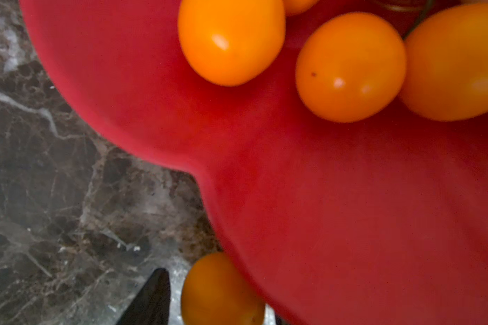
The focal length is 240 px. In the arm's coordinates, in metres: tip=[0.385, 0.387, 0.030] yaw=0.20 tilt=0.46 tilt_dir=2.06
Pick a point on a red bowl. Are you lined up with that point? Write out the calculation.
Red bowl: pixel (359, 228)
Where the gripper would land: (222, 280)
Error right in the picture ≈ 0.043 m
Error up in the picture ≈ 0.029 m
Picture right, in the arm's axes = (cos(yaw), sin(yaw)) = (cos(0.20), sin(0.20)) = (0.980, 0.199)
Picture up, in the arm's axes = (-sin(yaw), cos(yaw)) = (-0.199, 0.980)
Move = error right × picture right + error up × picture up = 0.043 × (0.980, 0.199) + 0.029 × (-0.199, 0.980) = (0.036, 0.037) m
New position = tip + move = (0.385, 0.387) + (0.036, 0.037) = (0.421, 0.424) m
Distance to move = √(0.036² + 0.037²) = 0.052 m
Lined up (within 0.02 m)? 0.052 ≥ 0.02, so no
